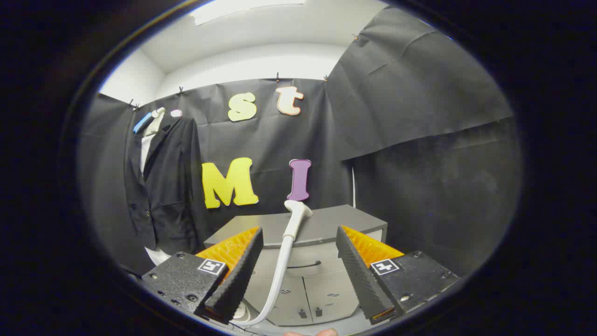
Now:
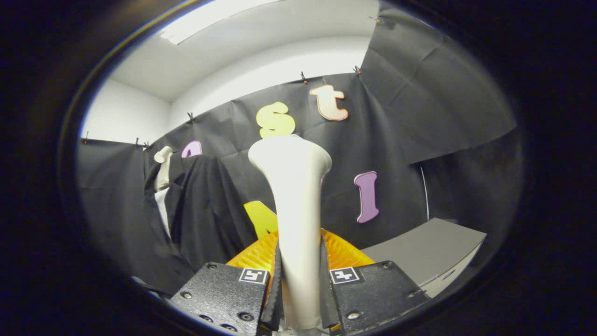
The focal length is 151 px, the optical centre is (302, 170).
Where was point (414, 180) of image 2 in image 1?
[344, 175]
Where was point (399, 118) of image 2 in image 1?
[340, 121]
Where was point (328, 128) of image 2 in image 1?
[280, 119]
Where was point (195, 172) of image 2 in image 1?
[178, 129]
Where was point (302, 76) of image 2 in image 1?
[277, 76]
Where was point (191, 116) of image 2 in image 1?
[181, 90]
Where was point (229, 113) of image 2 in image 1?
[210, 93]
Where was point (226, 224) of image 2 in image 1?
[186, 162]
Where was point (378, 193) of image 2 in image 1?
[310, 180]
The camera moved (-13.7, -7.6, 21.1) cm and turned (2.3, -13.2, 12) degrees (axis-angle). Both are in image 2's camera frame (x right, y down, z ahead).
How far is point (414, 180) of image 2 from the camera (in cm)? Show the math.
Same point in image 1: (344, 175)
Lens distortion: too large to triangulate
Depth by eye ≈ 65.1 cm
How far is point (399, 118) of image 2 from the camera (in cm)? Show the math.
Same point in image 1: (340, 121)
Lens distortion: too large to triangulate
Depth by eye ≈ 59.5 cm
